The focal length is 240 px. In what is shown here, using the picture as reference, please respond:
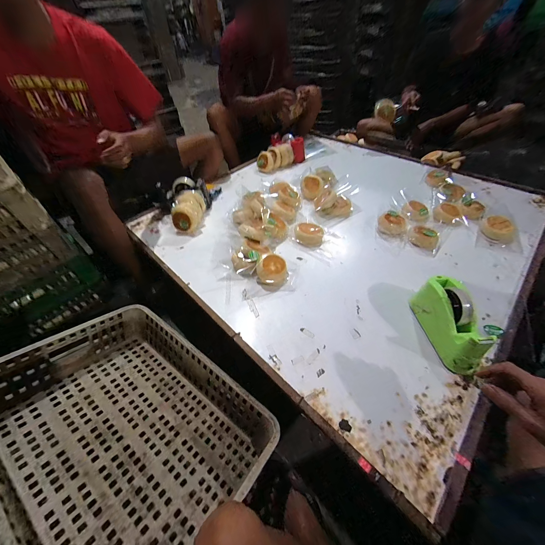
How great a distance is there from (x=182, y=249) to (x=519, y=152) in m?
2.33

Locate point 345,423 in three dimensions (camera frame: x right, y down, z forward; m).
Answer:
(0.142, 0.294, 0.461)

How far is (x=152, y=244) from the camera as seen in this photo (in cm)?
86.4

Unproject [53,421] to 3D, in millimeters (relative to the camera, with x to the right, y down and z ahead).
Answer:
(-541, 368, 587)

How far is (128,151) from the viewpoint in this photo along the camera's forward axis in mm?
767

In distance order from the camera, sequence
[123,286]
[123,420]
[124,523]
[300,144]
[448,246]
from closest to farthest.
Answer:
[124,523] < [123,420] < [448,246] < [123,286] < [300,144]

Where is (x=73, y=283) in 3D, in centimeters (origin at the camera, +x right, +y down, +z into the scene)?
(-75.0, 4.0, 89.4)

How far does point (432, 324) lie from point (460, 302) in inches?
2.92

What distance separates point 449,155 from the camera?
4.263ft

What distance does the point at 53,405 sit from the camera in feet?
2.01

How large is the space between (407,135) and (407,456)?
5.463 ft

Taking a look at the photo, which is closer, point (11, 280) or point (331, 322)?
point (331, 322)

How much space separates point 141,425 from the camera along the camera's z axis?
0.62m

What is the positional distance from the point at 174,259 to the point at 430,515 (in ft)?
2.71

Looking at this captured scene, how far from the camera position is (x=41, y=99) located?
76.8 cm

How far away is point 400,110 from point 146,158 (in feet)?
4.48

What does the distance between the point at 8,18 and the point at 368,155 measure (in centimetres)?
135.6

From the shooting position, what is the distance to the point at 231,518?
29.7cm

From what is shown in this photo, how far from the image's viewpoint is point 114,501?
1.626 feet

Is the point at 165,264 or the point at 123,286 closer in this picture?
the point at 165,264

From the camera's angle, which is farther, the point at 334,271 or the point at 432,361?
the point at 334,271

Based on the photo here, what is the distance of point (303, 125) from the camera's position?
1.70 meters

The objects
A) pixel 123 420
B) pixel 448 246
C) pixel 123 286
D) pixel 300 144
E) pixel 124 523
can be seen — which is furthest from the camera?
pixel 300 144
